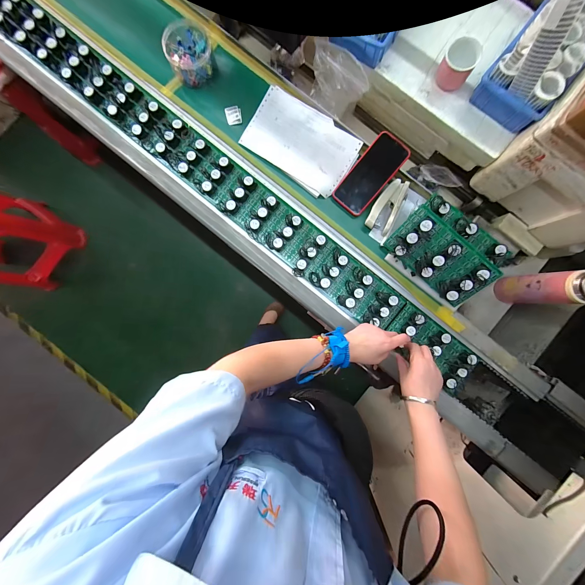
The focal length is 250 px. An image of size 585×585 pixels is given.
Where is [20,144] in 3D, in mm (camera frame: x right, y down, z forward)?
(-1471, -799, 1359)

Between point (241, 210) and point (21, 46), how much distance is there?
61.4cm

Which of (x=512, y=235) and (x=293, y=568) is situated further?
(x=512, y=235)

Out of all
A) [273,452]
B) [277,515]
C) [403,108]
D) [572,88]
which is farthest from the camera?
[403,108]

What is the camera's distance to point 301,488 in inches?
9.66

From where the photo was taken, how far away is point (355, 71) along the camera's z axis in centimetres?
50.4

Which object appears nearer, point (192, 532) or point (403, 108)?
point (192, 532)

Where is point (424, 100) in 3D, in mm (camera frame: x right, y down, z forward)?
(272, -394, 517)

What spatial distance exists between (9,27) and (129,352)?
1157 millimetres

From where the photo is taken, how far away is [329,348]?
41.6 centimetres

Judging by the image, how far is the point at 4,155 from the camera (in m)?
1.37

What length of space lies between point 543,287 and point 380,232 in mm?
353

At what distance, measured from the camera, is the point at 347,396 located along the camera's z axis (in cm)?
129.9

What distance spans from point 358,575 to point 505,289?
2.246 ft

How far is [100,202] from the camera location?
4.727 feet

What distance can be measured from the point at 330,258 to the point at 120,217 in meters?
1.42

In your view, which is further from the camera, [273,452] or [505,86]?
[505,86]

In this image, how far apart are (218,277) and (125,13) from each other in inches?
39.43

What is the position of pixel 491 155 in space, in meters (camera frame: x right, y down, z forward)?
(0.404, -0.277, 0.510)

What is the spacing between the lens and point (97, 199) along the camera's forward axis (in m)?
1.44

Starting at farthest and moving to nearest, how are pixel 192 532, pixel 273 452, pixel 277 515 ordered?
pixel 273 452, pixel 277 515, pixel 192 532

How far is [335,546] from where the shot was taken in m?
0.21

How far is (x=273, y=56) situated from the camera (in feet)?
2.06
